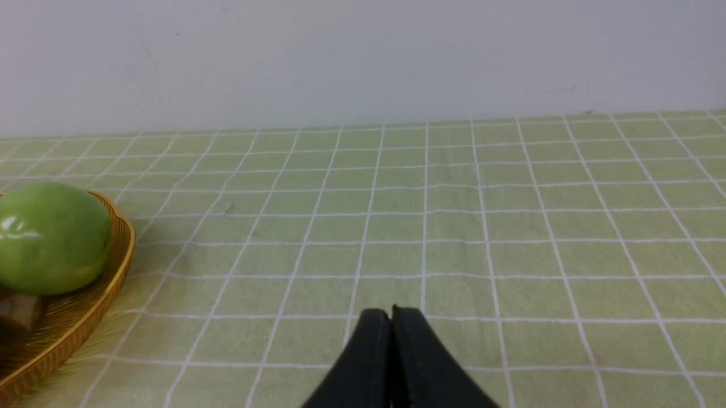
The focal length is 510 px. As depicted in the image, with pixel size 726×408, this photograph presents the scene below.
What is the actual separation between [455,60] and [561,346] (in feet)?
1.09

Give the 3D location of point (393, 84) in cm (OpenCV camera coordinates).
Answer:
(2.1, -14.1, 56.1)

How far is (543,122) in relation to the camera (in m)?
0.56

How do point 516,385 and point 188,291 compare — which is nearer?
point 516,385

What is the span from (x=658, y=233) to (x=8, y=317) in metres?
0.47

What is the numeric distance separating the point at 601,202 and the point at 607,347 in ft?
0.53

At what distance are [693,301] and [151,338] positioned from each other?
1.162ft

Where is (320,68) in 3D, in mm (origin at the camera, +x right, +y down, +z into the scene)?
(-58, -156, 556)

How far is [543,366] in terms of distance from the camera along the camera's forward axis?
11.82 inches

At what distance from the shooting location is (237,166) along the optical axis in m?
0.53

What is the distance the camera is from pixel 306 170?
0.52m

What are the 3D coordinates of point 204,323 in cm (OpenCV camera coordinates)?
(-11.4, 7.5, 34.8)

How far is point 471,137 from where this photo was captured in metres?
0.55

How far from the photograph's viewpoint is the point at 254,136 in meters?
0.59

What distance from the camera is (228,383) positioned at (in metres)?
0.31

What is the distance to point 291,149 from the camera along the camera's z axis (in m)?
0.56

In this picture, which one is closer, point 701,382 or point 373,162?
point 701,382

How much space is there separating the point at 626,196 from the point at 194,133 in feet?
1.52

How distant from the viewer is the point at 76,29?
54.4 centimetres

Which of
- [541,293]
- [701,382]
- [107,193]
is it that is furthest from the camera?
[107,193]

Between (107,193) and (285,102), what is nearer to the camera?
(107,193)

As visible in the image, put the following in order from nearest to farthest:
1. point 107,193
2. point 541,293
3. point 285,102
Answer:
point 541,293 < point 107,193 < point 285,102

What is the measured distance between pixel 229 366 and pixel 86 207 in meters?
0.16
